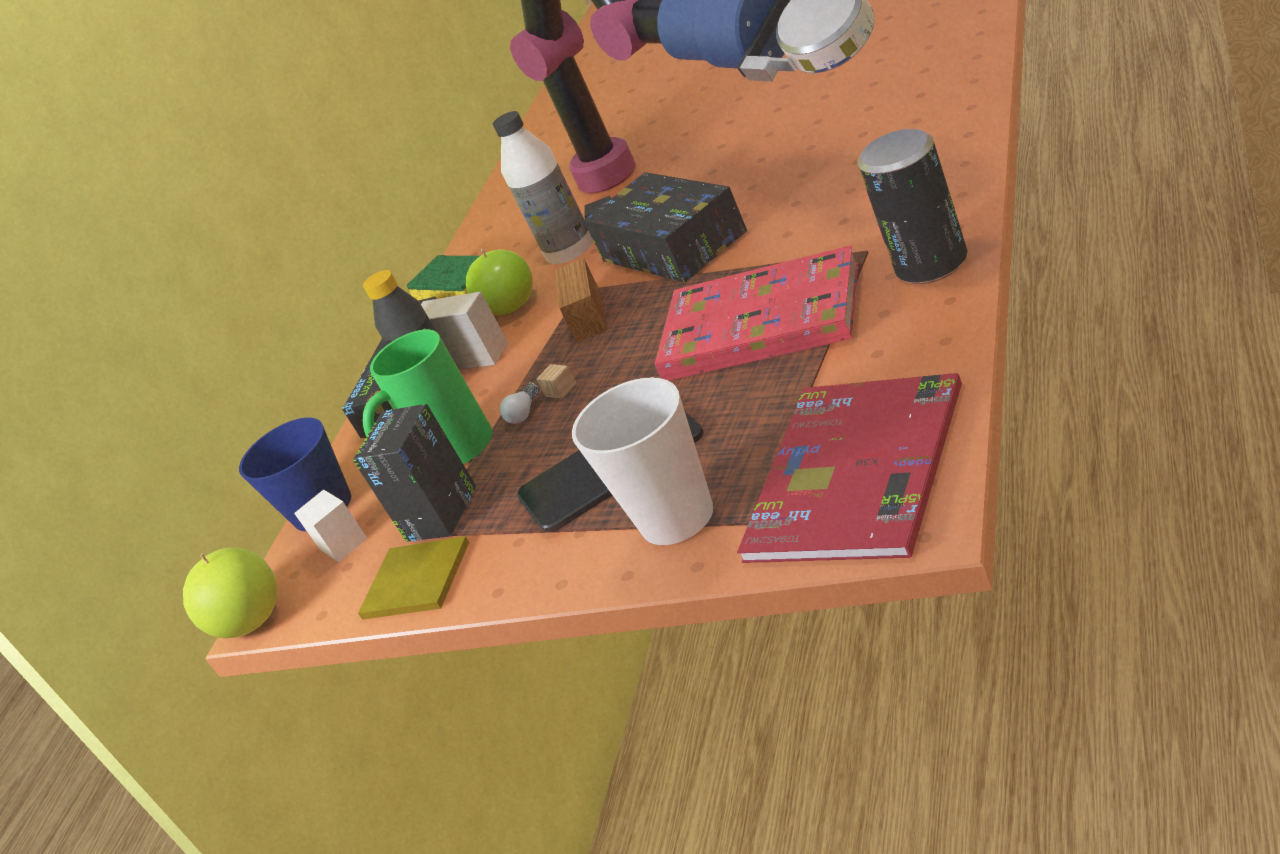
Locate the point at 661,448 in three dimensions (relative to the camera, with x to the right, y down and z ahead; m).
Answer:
(0.016, 0.016, 1.054)

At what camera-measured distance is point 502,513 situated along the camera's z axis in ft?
4.055

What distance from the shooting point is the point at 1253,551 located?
6.981 ft

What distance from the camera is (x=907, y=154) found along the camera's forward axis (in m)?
1.198

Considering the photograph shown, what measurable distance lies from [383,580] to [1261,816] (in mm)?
1203

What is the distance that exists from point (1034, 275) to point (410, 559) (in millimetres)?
1983

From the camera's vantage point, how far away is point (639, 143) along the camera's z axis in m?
1.745

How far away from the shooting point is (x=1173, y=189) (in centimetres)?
293.9

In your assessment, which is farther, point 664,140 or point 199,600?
point 664,140

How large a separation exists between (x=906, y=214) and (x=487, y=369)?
0.462 meters

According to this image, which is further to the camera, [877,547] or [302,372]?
[302,372]

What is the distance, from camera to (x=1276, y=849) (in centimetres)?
175.5

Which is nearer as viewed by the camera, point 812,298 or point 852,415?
point 852,415

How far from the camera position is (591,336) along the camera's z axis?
4.644 feet

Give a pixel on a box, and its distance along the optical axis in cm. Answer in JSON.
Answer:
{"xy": [415, 473], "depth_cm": 120.3}

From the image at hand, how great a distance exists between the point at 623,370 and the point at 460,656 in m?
0.735

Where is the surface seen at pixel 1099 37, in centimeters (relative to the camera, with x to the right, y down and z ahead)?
(114.4, -97.0, 358.1)

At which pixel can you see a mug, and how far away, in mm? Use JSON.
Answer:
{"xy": [429, 389], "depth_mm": 1278}

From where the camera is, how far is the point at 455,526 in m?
1.246
